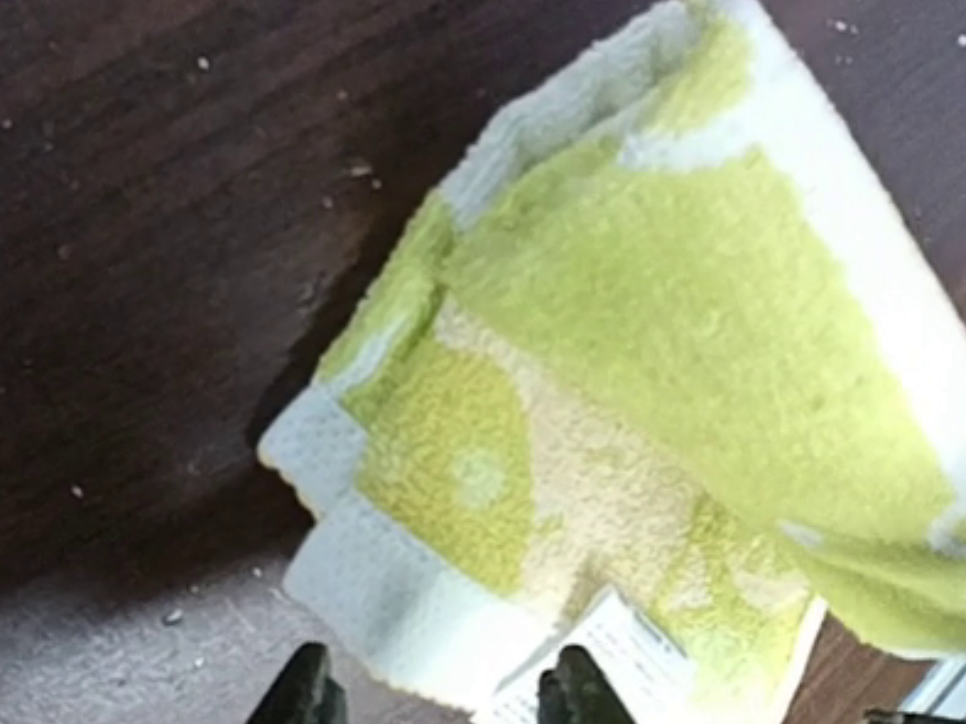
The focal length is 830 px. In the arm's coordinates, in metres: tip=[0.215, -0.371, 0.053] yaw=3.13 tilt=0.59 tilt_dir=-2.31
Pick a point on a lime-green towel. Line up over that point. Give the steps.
Lime-green towel: pixel (660, 359)
Where the gripper would land: (379, 616)
Offset right in the picture ≈ 0.030 m
Offset up in the picture ≈ 0.039 m
Picture right, in the arm's axes = (cos(yaw), sin(yaw)) = (cos(3.13), sin(3.13)) = (-1.000, 0.012)
Picture up, in the arm's axes = (-sin(yaw), cos(yaw)) = (-0.012, -1.000)
Move = offset right × picture right + offset up × picture up = 0.030 × (-1.000, 0.012) + 0.039 × (-0.012, -1.000) = (-0.030, -0.039) m
Goal = tip + move = (0.215, -0.371) + (-0.030, -0.039) = (0.185, -0.410) m
Distance to move = √((-0.030)² + (-0.039)²) = 0.049 m
Lined up before the move (within 0.02 m)? 0.049 ≥ 0.02, so no
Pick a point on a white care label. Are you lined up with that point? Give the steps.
White care label: pixel (638, 658)
Where the gripper would land: (379, 616)
Offset right in the picture ≈ 0.049 m
Offset up in the picture ≈ -0.019 m
Picture right, in the arm's axes = (cos(yaw), sin(yaw)) = (cos(3.13), sin(3.13)) = (-1.000, 0.012)
Picture up, in the arm's axes = (-sin(yaw), cos(yaw)) = (-0.012, -1.000)
Move = offset right × picture right + offset up × picture up = 0.049 × (-1.000, 0.012) + (-0.019) × (-0.012, -1.000) = (-0.049, 0.020) m
Goal = tip + move = (0.215, -0.371) + (-0.049, 0.020) = (0.166, -0.351) m
Distance to move = √((-0.049)² + 0.020²) = 0.053 m
Lined up (within 0.02 m)? 0.053 ≥ 0.02, so no
